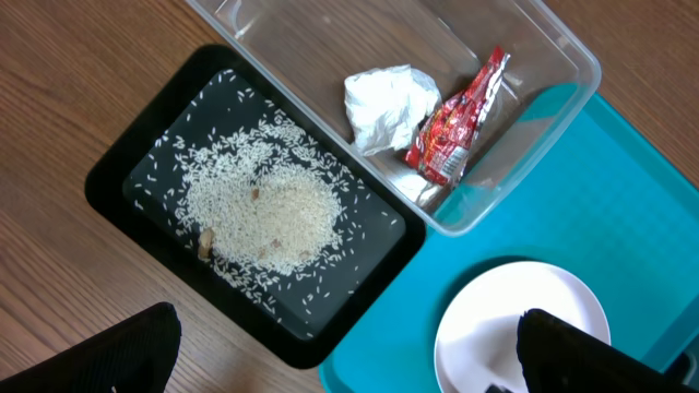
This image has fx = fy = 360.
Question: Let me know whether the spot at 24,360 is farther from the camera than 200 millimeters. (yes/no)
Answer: yes

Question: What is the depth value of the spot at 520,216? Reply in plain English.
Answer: The camera sees the spot at 520,216 at a depth of 375 millimeters.

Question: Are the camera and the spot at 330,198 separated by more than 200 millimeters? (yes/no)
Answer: yes

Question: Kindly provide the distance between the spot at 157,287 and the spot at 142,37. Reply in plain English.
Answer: The actual distance between the spot at 157,287 and the spot at 142,37 is close to 249 millimeters.

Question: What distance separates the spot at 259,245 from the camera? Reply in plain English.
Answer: The distance between the lens and the spot at 259,245 is 357 millimeters.

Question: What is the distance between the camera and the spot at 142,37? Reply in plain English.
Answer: The spot at 142,37 is at a depth of 346 millimeters.

